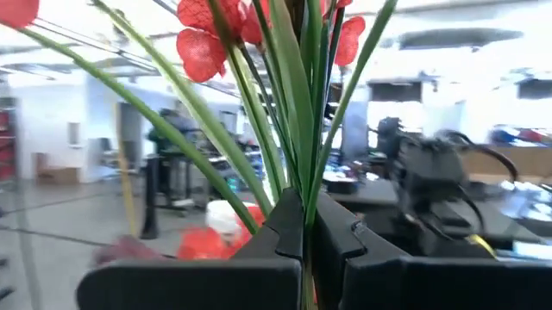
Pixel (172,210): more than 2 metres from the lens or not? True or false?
True.

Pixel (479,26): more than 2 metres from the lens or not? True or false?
True.

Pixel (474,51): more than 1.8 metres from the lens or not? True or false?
True.

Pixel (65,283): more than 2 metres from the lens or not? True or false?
True.

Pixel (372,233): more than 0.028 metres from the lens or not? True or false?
True.

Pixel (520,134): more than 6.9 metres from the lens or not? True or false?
False.

